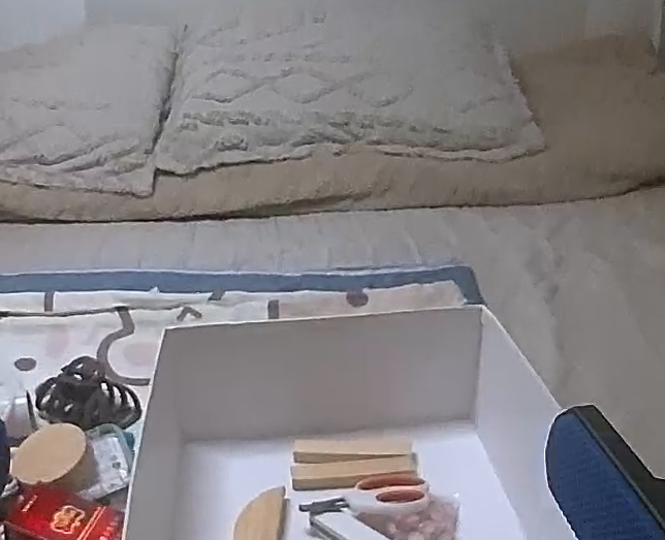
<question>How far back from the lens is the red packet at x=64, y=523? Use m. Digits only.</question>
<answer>0.372</answer>
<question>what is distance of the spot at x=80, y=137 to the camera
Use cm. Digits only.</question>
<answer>91.5</answer>
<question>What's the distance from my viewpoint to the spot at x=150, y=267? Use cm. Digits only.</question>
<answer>75.6</answer>
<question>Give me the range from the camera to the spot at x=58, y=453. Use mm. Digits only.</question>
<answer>428</answer>
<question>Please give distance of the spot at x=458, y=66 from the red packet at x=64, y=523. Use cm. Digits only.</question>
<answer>93.9</answer>
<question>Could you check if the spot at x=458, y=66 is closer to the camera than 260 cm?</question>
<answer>yes</answer>
